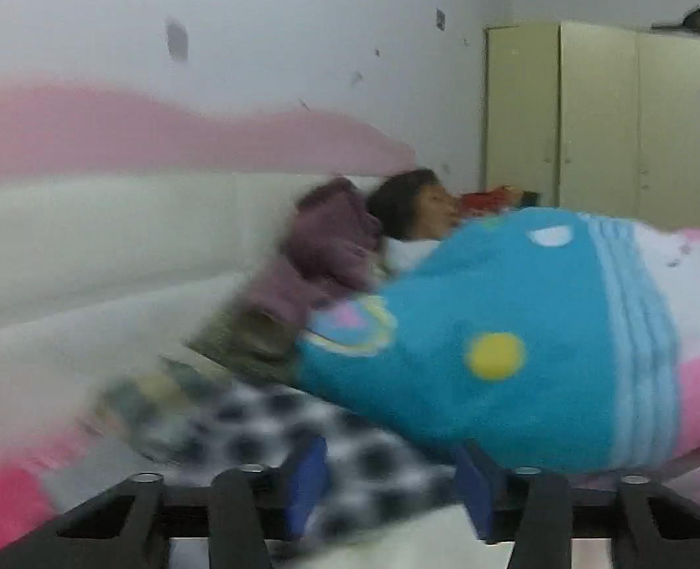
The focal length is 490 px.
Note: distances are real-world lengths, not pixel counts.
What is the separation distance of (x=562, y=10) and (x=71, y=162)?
242.2 cm

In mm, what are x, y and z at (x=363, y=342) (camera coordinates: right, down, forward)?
(15, 66, 548)

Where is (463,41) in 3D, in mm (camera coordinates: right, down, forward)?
(453, -1035, 1837)

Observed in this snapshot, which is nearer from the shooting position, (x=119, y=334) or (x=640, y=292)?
(x=640, y=292)

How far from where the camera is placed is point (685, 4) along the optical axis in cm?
169.7

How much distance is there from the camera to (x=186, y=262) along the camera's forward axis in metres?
0.840

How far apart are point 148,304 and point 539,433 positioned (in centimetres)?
63.1

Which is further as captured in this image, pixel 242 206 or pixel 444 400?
pixel 242 206

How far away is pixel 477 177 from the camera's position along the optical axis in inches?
83.48

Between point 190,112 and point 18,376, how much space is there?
560 mm

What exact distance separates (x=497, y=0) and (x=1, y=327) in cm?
242.8

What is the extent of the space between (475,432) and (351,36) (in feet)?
3.883

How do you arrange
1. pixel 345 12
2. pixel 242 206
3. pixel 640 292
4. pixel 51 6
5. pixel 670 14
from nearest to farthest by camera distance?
pixel 640 292, pixel 51 6, pixel 242 206, pixel 345 12, pixel 670 14

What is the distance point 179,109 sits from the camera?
0.838 meters

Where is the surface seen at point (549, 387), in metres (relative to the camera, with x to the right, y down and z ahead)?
(0.212, 0.108, 0.480)

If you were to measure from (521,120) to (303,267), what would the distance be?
152.2cm

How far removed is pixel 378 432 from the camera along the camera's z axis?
19.50 inches

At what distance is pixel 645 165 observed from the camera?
1704 mm

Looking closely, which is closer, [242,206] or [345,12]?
[242,206]

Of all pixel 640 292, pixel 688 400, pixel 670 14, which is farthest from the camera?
pixel 670 14

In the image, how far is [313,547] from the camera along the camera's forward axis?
1.371ft

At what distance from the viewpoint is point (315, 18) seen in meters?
1.148

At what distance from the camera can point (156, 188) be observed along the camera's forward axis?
783mm
